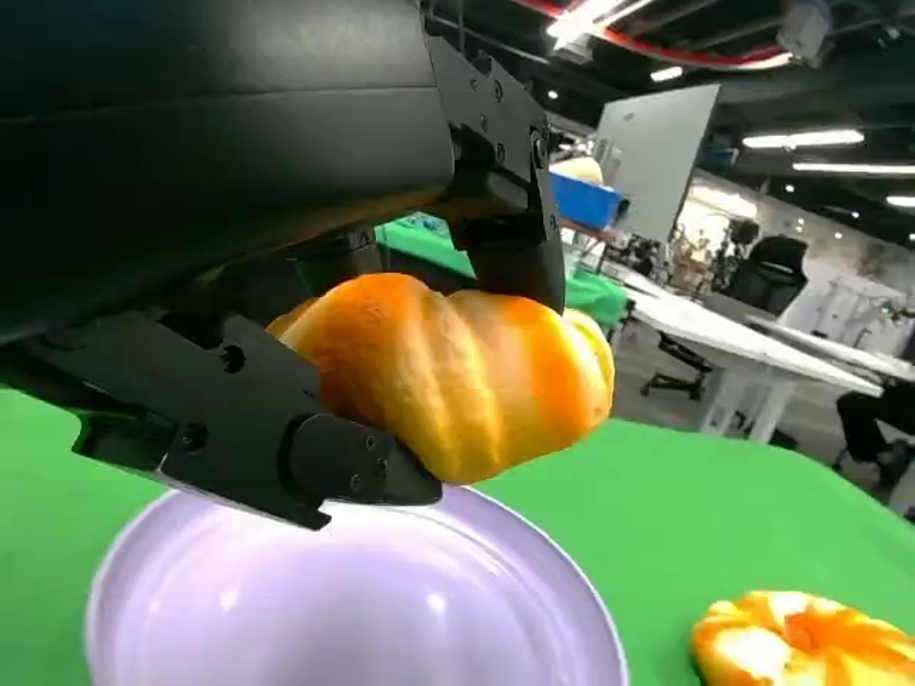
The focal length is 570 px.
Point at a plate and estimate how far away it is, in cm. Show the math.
Location: (359, 602)
Opposite edges: (92, 586), (592, 586)
Size in pixels = 592 - 92 = 500 px
Real size ≈ 19.2 cm
Distance = focal length × real size / size in pixels = 570 × 19.2 / 500 = 21.9 cm
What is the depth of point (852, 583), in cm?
38.8
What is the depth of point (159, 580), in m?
0.206
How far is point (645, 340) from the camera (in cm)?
475.1
